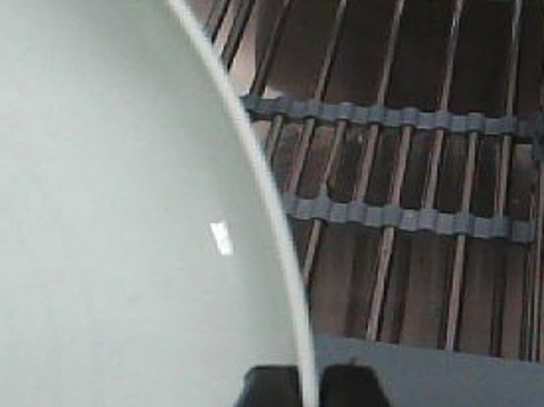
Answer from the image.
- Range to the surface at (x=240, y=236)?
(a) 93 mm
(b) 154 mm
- b
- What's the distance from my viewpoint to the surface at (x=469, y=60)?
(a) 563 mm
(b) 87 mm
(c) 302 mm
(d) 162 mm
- a
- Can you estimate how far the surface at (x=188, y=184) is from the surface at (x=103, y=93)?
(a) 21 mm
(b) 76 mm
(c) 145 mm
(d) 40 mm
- a
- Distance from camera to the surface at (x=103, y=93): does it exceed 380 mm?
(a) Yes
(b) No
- b
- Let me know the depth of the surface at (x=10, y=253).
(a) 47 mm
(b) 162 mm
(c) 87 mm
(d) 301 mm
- b
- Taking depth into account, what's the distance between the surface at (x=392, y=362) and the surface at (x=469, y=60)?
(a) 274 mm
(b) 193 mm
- a
